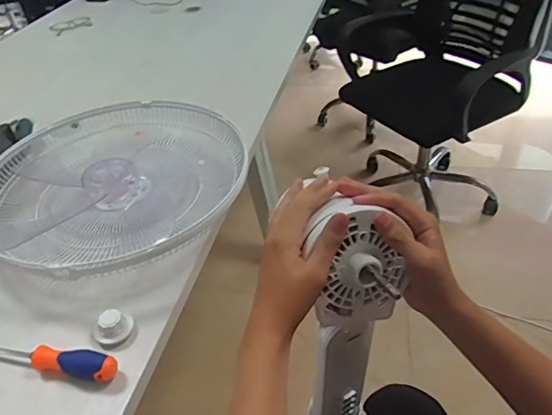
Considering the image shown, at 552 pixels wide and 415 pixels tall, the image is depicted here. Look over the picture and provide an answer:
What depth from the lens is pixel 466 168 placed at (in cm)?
217.8

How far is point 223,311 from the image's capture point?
5.179ft

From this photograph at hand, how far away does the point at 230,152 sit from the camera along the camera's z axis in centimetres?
84.7

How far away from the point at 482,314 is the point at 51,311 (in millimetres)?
552

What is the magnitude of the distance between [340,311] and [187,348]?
1100mm

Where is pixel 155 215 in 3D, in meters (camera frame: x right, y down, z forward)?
(-0.189, 0.013, 0.734)

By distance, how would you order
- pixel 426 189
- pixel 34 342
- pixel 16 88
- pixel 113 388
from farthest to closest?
pixel 426 189, pixel 16 88, pixel 34 342, pixel 113 388

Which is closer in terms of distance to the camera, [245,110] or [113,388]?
[113,388]

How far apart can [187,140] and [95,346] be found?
0.464m

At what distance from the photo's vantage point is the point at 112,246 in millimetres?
702

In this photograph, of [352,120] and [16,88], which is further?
[352,120]

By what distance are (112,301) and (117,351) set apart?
87 millimetres

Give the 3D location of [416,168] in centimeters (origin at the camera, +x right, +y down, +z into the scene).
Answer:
(57.9, -16.2, 195.4)

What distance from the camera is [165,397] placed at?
1.347 meters

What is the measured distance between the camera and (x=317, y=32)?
7.573 ft

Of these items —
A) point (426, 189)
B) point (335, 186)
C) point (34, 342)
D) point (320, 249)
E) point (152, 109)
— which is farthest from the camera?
point (426, 189)

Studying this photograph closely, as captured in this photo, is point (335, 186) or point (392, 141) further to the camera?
point (392, 141)

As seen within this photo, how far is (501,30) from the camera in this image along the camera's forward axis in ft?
5.547

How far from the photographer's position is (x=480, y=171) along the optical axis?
223.7cm

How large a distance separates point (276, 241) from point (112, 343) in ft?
0.998

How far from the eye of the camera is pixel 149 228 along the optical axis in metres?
0.715

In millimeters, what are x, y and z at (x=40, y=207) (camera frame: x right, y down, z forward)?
(-381, -1, 756)

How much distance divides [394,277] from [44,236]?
0.548 m
